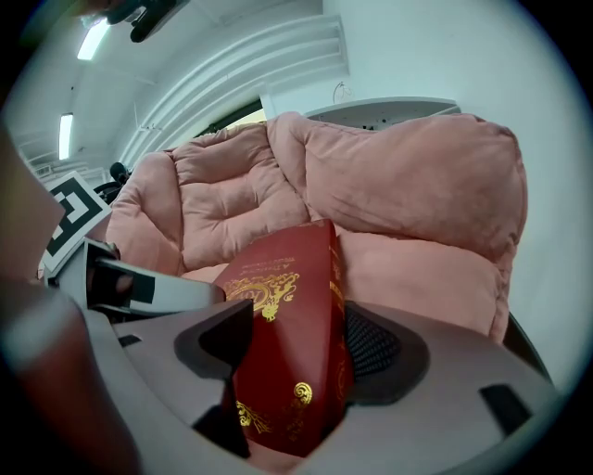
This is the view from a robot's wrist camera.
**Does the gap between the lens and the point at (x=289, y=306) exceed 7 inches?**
No.

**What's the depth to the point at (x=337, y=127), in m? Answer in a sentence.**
In this image, the depth of the point at (x=337, y=127) is roughly 0.278 metres.

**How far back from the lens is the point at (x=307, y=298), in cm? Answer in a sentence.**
The range from the camera to the point at (x=307, y=298) is 9.7 centimetres.

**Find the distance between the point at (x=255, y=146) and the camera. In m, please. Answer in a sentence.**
The point at (x=255, y=146) lies at roughly 0.435 metres from the camera.

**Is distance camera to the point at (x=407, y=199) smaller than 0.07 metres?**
No.

